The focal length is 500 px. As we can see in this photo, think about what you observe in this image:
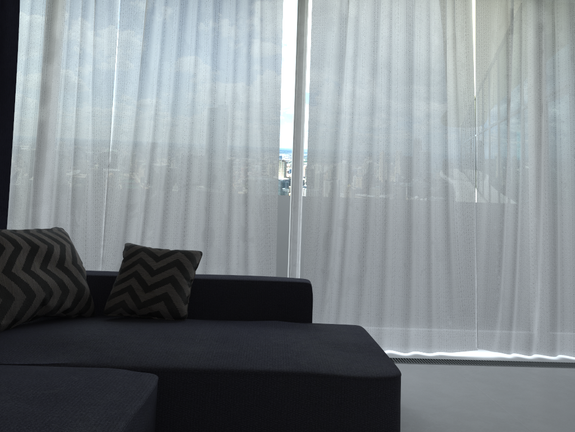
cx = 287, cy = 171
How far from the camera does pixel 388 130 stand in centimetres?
326

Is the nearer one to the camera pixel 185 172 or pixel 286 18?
pixel 185 172

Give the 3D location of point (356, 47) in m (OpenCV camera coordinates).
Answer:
(0.46, -0.82, 3.30)

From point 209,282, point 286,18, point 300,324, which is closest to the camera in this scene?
point 300,324

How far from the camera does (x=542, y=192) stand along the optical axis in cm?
329

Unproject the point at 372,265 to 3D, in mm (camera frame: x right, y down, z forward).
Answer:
(546, 603, 3203)

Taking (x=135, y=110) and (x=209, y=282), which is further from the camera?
(x=135, y=110)

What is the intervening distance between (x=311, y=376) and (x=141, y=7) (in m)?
2.68

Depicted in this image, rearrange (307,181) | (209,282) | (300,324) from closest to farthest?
(300,324)
(209,282)
(307,181)

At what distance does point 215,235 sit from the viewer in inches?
127

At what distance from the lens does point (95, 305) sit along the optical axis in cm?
252

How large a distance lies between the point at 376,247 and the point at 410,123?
0.83 m

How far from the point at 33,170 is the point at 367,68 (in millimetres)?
2294

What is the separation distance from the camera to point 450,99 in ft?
10.9

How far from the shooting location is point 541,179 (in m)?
3.24

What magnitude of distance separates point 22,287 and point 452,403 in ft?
6.52

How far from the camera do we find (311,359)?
1.82 meters

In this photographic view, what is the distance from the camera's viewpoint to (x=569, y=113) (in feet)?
10.9

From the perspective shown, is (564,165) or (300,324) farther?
(564,165)

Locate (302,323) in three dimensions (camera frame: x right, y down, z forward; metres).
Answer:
(0.08, 0.76, 2.50)

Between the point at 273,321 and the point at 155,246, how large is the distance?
1.17 metres

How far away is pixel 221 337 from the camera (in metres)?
2.01

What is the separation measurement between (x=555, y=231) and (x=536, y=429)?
1.55 meters
